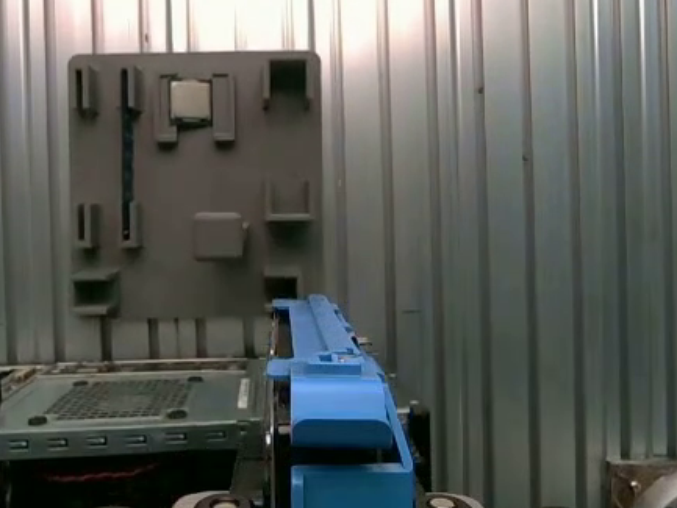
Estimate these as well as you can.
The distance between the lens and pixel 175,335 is 20.2in.
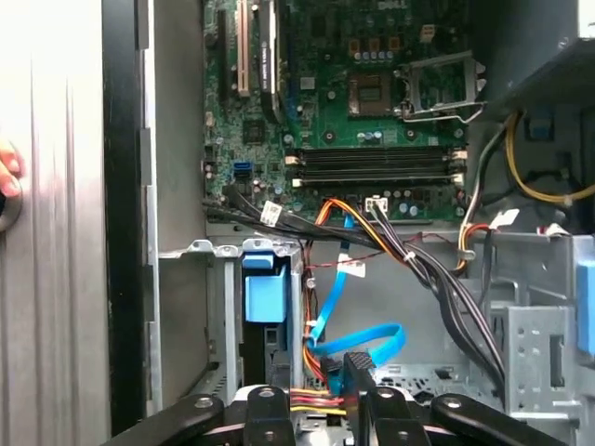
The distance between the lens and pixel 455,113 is 12.7in.
